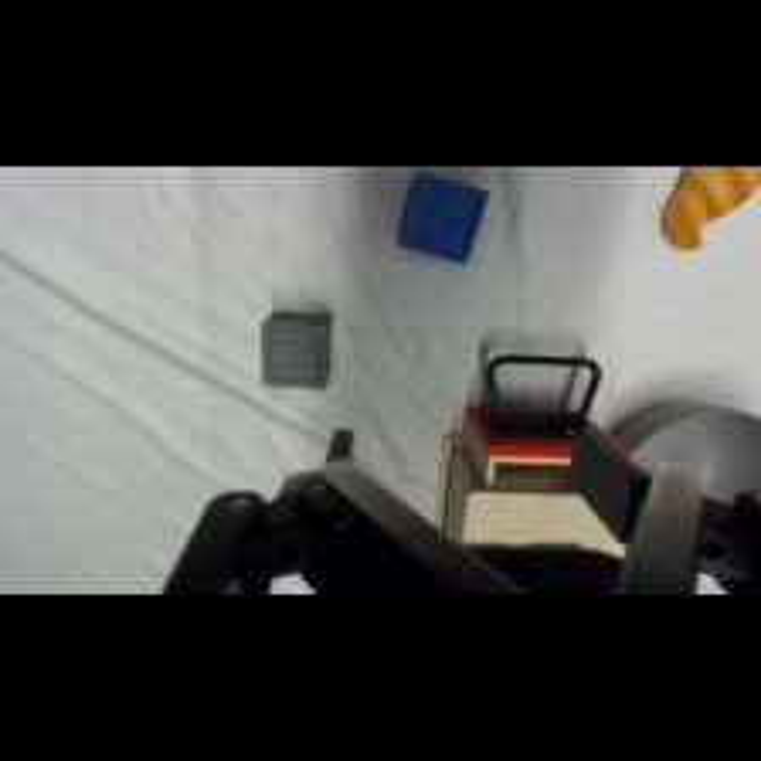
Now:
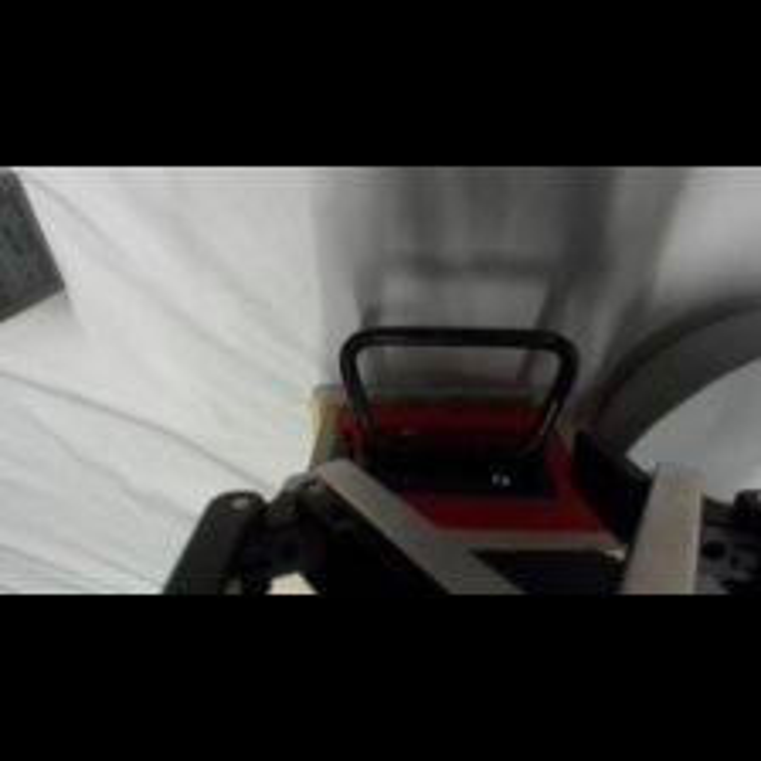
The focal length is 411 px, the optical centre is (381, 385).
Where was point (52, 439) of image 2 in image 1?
[273, 456]
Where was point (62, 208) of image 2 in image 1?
[347, 331]
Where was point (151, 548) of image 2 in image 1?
hidden
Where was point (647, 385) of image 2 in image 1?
[618, 436]
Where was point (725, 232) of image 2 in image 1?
[647, 366]
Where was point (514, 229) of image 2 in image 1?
[558, 358]
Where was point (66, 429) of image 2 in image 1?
[286, 449]
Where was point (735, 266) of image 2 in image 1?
[653, 381]
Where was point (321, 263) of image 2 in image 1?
[466, 366]
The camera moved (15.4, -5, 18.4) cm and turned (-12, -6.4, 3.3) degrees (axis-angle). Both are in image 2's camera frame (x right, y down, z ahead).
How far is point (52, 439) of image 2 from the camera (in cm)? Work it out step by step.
Match in image 1: (273, 456)
Lens distortion: small
Corrected for the turn = (273, 456) rotated by (12, 6.4, -3.3) degrees = (324, 373)
Parallax in x = 324 - 52 = 272 px
Pixels from centre = 324 - 381 = -57 px
Depth = (focal length * move right - pixels from centre * move ahead) / parallax = (411 * 15.4 - (-57) * 18.4) / 272 = (6329.4 - (-1048.8)) / 272 = 7378.2 / 272 = 27.1 cm
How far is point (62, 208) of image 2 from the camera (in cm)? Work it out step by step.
Match in image 1: (347, 331)
Lens distortion: small
Corrected for the turn = (347, 331) rotated by (12, 6.4, -3.3) degrees = (387, 241)
Parallax in x = 387 - 62 = 325 px
Pixels from centre = 387 - 381 = 6 px
Depth = (focal length * move right - pixels from centre * move ahead) / parallax = (411 * 15.4 - 6 * 18.4) / 325 = (6329.4 - 110.4) / 325 = 6219 / 325 = 19.1 cm
